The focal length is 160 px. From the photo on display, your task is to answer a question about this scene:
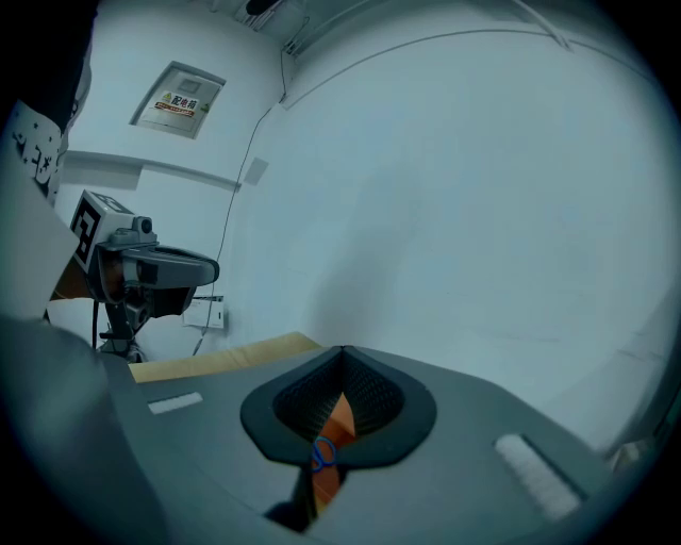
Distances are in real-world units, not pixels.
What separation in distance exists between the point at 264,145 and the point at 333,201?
1.06 metres

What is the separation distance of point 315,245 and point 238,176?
904 millimetres

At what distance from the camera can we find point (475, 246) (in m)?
0.29

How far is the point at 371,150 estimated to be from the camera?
45.5cm

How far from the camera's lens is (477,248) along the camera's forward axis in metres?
0.28

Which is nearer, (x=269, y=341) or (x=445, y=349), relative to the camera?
(x=445, y=349)

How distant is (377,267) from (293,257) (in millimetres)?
385

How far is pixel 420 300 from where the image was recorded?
0.36 metres

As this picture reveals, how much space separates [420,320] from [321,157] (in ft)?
2.32

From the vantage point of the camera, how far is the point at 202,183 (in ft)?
2.57

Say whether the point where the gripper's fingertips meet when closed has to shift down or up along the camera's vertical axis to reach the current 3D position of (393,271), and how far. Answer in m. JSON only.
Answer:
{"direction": "up", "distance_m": 0.046}

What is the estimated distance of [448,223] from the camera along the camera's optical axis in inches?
12.75

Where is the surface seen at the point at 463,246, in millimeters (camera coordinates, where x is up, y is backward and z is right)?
(50, -303, 268)

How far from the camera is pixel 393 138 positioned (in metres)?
0.41

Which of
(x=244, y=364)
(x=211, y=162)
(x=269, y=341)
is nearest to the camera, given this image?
(x=244, y=364)

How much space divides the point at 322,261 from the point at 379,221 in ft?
0.77

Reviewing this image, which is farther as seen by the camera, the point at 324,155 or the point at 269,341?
the point at 324,155

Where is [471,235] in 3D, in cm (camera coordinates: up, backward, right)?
(7.3, -29.2, 28.5)

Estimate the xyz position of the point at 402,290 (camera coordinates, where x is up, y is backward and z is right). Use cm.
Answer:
(-5.2, -38.5, 15.2)

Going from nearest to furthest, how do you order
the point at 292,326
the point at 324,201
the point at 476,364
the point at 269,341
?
the point at 476,364 → the point at 269,341 → the point at 324,201 → the point at 292,326

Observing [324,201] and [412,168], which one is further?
[324,201]

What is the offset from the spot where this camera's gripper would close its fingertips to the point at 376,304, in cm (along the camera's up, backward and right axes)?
(-4.5, -32.0, 10.0)

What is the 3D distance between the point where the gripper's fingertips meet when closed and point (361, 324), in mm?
366

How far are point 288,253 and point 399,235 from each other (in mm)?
479

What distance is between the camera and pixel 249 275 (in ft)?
3.03

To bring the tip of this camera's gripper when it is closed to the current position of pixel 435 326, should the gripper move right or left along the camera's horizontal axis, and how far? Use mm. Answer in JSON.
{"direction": "right", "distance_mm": 224}

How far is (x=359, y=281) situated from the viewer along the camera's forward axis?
0.46 m
